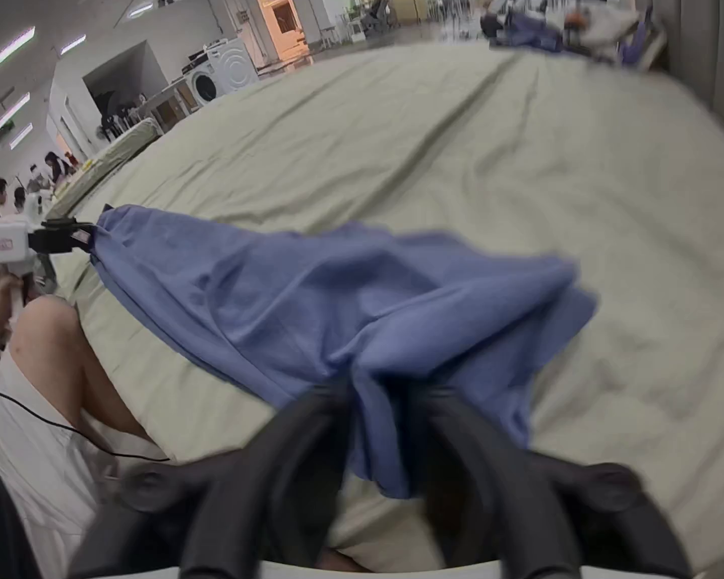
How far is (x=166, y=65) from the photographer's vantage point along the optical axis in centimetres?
437.4

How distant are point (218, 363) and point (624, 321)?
0.868 feet

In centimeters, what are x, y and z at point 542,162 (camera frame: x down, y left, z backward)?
(-11.8, -17.3, -21.9)

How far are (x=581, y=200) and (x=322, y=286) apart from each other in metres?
0.216

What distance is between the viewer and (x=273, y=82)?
0.881m

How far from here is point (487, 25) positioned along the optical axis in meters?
2.323

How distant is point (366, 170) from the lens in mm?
282

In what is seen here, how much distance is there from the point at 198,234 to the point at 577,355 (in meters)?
0.346

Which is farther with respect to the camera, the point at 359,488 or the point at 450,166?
the point at 450,166

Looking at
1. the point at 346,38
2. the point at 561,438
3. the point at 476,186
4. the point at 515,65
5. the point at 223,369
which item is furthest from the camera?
the point at 346,38

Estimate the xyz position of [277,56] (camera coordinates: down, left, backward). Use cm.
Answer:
(-588.6, 232.2, -552.6)

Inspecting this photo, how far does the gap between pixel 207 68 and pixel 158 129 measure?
1307mm

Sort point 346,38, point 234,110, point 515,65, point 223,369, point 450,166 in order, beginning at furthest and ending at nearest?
point 346,38
point 234,110
point 515,65
point 450,166
point 223,369

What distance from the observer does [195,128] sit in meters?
0.775

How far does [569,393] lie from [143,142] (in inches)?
94.09

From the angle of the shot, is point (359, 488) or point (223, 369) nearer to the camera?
point (359, 488)

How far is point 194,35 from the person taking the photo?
4453 millimetres

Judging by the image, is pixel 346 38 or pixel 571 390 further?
pixel 346 38

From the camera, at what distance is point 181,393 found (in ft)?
0.608

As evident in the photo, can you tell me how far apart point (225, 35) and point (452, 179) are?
8.668 m

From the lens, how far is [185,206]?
1.202 ft

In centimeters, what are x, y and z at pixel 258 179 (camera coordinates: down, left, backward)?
(-14.0, 13.7, -34.1)

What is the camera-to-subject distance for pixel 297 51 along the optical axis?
550.4 centimetres
